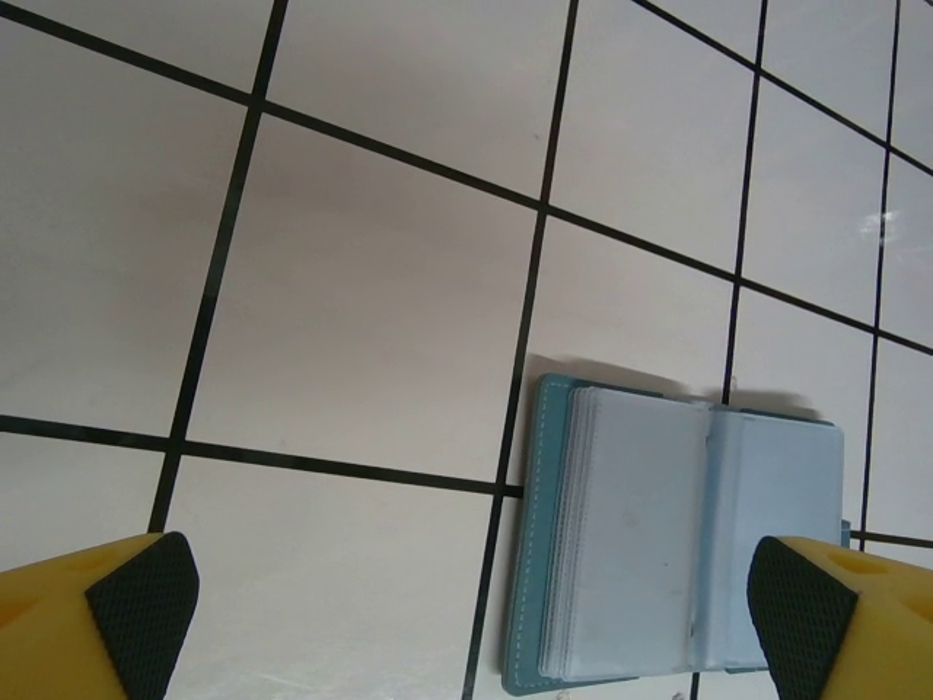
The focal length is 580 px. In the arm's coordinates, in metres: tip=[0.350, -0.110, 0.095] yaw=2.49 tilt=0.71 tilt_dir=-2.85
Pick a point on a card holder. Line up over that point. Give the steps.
Card holder: pixel (672, 540)
Spot straight below the gripper: (340, 494)
Offset right in the picture ≈ 0.116 m
Offset up in the picture ≈ -0.022 m
Picture right, in the arm's axes = (cos(yaw), sin(yaw)) = (cos(2.49), sin(2.49)) = (-0.795, 0.606)
Picture up, in the arm's axes = (-sin(yaw), cos(yaw)) = (-0.606, -0.795)
Move = offset right × picture right + offset up × picture up = 0.116 × (-0.795, 0.606) + (-0.022) × (-0.606, -0.795) = (-0.079, 0.088) m
Goal = tip + move = (0.350, -0.110) + (-0.079, 0.088) = (0.271, -0.022) m
Length of the move = √((-0.079)² + 0.088²) = 0.118 m
Lined up before moving (within 0.02 m)? 0.118 ≥ 0.02, so no
